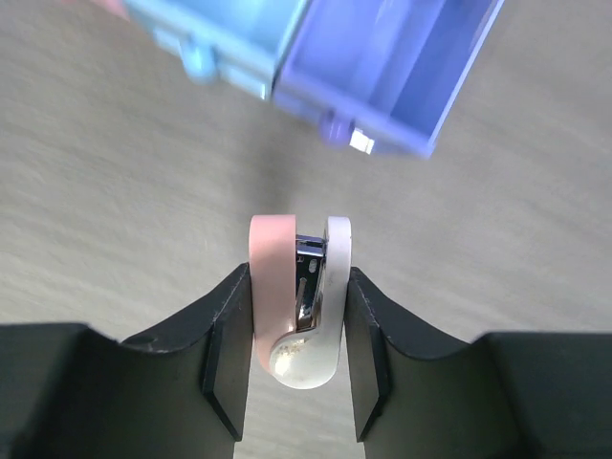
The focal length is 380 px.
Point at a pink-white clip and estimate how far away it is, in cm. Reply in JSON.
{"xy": [304, 359], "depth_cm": 13.8}
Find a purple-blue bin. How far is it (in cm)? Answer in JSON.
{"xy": [401, 68], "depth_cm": 22.1}
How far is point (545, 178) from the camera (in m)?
0.249
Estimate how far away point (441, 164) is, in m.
0.240
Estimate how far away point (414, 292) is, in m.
0.257
